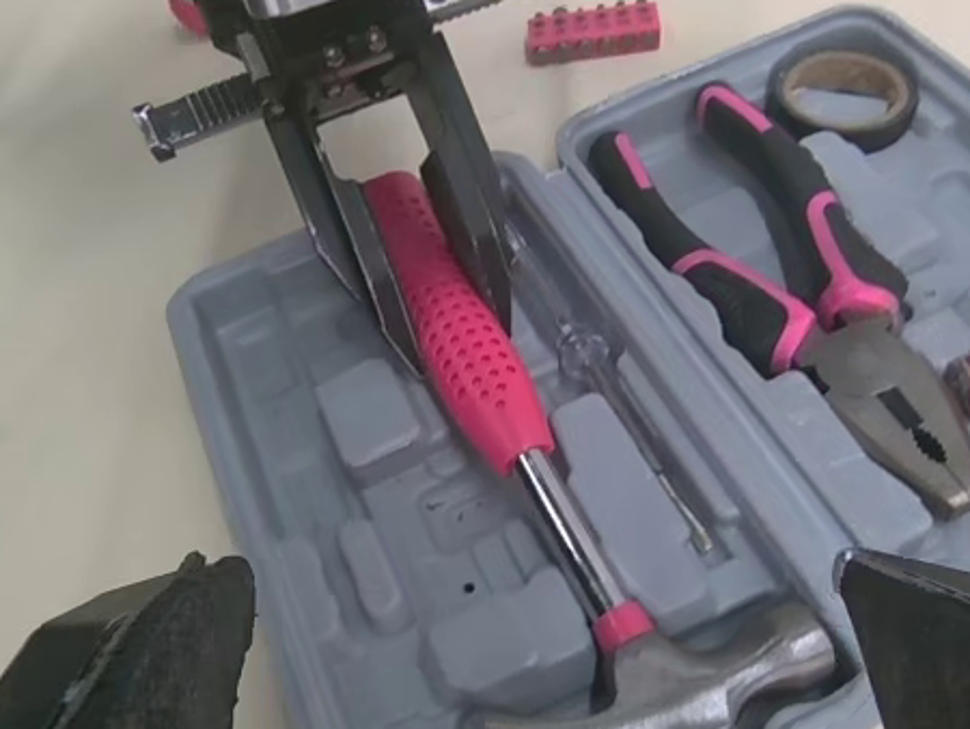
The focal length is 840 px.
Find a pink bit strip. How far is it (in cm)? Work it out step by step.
Position in the image: (598, 29)
Endpoints: (526, 40), (660, 23)
Size in the image = √((660 − 526)² + (40 − 23)²) = 135 px
True size ≈ 4.9 cm
Distance from the camera = focal length × true size ÷ size in the image = 840 × 4.9 ÷ 135 = 30.5 cm
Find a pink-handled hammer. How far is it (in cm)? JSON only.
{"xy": [533, 436], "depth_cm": 20.4}
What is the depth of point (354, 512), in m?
0.212
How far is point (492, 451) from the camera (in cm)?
20.5
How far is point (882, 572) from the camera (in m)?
0.092
